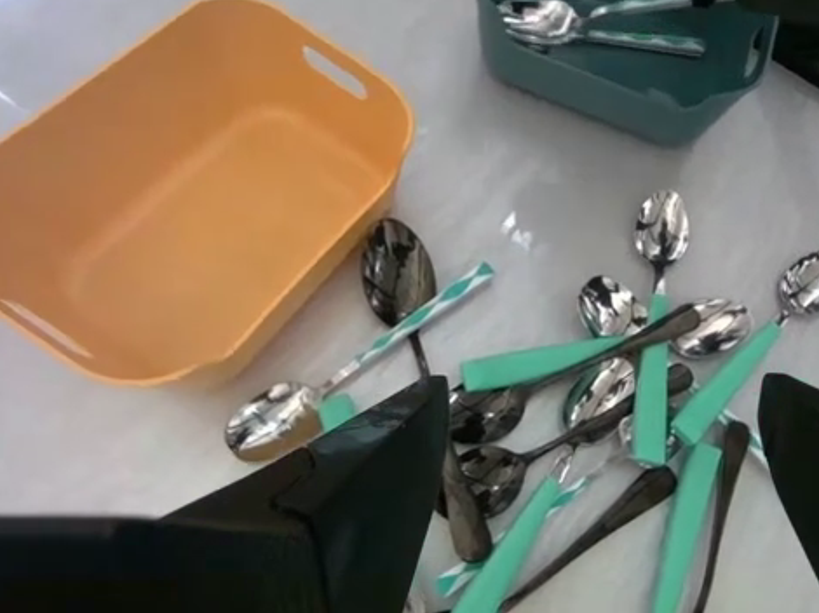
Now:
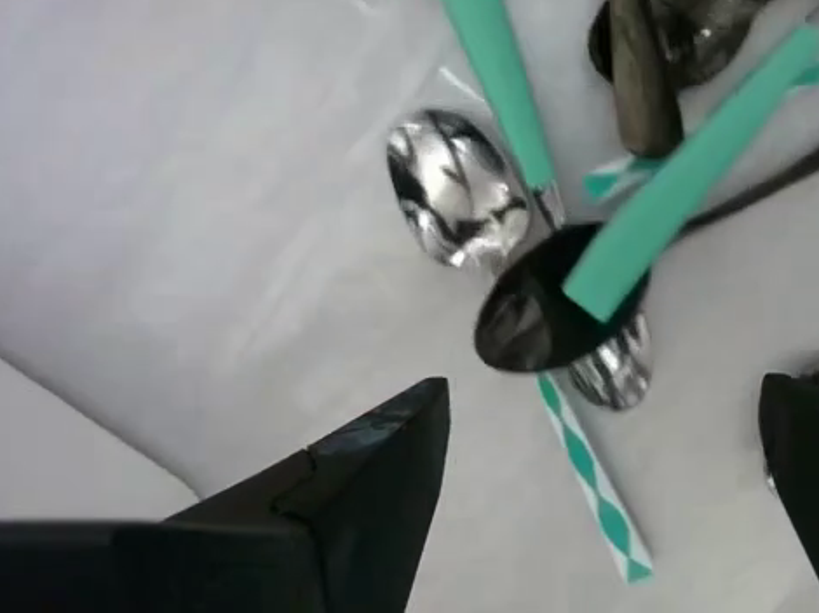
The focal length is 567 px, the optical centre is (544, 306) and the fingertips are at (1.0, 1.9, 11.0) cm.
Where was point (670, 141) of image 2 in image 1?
[486, 549]
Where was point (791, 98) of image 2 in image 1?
[552, 515]
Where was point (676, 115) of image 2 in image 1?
[488, 533]
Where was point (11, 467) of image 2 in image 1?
out of view
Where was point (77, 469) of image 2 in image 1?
out of view
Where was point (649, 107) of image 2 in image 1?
[471, 527]
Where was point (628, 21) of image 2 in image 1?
[453, 485]
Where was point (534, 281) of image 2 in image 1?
out of view
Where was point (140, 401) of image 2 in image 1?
out of view
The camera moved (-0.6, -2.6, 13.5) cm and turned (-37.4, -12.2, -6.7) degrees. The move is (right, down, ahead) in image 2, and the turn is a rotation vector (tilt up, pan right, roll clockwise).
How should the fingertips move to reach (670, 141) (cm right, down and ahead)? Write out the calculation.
Match in image 1: (486, 549)
Lens distortion: small
Without the rotation = (486, 549) rotated by (37.4, 12.2, 6.7) degrees = (606, 161)
Shift in x = 606 - 670 = -64 px
Pixels from centre = 606 - 544 = 62 px
Depth = (focal length * move right - pixels from centre * move ahead) / shift = (567 * (-0.6) - 62 * 13.5) / (-64) = (-340.2 - 837) / (-64) = -1177.2 / (-64) = 18.4 cm
Right of the camera = (x - centre x) * depth / focal length = (670 - 544) * 18.4 / 567 = 4.1 cm
Down from the camera = (y - centre y) * depth / focal length = (141 - 306) * 18.4 / 567 = -5.4 cm
From the fingertips = (right, down, depth) - fingertips = (4.1, -5.4, 18.4) - (1.0, 1.9, 11.0) = (3.1, -7.3, 7.4) cm
Between the fingers? no
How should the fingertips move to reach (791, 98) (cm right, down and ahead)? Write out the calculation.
Match in image 1: (552, 515)
Lens distortion: small
Without the rotation = (552, 515) rotated by (37.4, 12.2, 6.7) degrees = (676, 138)
Shift in x = 676 - 791 = -115 px
Pixels from centre = 676 - 544 = 132 px
Depth = (focal length * move right - pixels from centre * move ahead) / shift = (567 * (-0.6) - 132 * 13.5) / (-115) = (-340.2 - 1782) / (-115) = -2122.2 / (-115) = 18.5 cm
Right of the camera = (x - centre x) * depth / focal length = (791 - 544) * 18.5 / 567 = 8.1 cm
Down from the camera = (y - centre y) * depth / focal length = (98 - 306) * 18.5 / 567 = -6.8 cm
From the fingertips = (right, down, depth) - fingertips = (8.1, -6.8, 18.5) - (1.0, 1.9, 11.0) = (7.1, -8.7, 7.5) cm
Between the fingers? no
